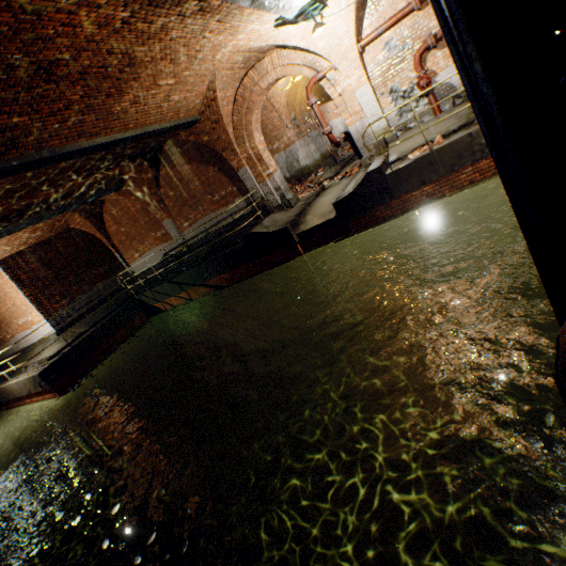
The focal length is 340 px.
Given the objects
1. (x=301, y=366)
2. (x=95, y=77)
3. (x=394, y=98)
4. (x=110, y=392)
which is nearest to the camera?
(x=95, y=77)

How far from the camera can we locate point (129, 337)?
49.7 ft

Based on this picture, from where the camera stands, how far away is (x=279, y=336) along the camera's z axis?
1376 cm

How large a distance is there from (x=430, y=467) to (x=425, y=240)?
18.2 feet

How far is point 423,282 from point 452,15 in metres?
10.5

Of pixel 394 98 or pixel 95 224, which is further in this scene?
pixel 95 224

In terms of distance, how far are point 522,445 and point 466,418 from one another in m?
1.13

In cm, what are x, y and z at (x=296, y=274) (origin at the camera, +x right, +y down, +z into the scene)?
(45, -30, 1186)

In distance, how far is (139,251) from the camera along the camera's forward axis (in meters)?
17.6

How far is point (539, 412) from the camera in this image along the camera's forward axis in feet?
24.2

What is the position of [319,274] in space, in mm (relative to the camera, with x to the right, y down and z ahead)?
(1243, -294, 11740)

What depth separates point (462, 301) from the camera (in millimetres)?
9969

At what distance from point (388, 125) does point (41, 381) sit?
14783 mm

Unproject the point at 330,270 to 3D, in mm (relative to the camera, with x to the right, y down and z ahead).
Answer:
(1573, -431, 11498)

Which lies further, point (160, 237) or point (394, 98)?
point (160, 237)

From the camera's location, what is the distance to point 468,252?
939cm

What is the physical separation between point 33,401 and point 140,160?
1076cm

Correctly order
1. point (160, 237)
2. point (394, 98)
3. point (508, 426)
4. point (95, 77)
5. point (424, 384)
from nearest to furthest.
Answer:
point (95, 77), point (508, 426), point (424, 384), point (394, 98), point (160, 237)

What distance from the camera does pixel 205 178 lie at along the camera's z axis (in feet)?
45.3

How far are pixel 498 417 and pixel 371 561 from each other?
3923 millimetres

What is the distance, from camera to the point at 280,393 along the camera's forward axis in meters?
12.3

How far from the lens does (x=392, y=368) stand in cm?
1032

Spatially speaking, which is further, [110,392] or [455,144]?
[110,392]
